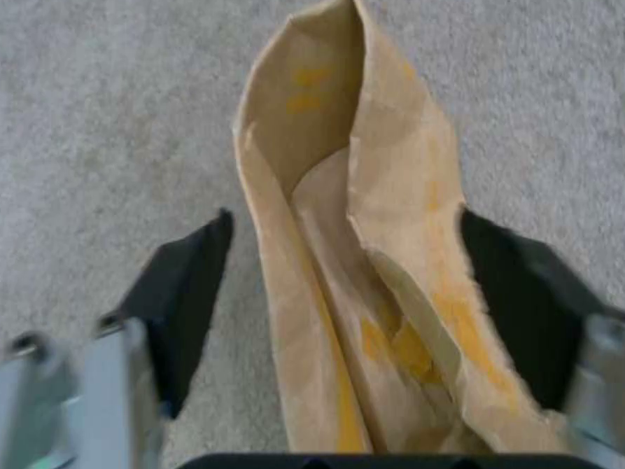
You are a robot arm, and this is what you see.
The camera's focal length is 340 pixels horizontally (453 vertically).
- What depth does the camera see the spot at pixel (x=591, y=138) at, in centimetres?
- about 18.2 cm
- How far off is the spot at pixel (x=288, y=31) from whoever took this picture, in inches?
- about 5.2 in
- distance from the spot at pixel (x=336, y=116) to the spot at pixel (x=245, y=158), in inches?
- about 2.3 in
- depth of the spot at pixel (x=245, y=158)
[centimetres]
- about 13.1 cm
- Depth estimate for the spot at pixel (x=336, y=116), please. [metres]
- about 0.169 m
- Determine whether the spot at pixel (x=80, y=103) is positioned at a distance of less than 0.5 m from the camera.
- yes
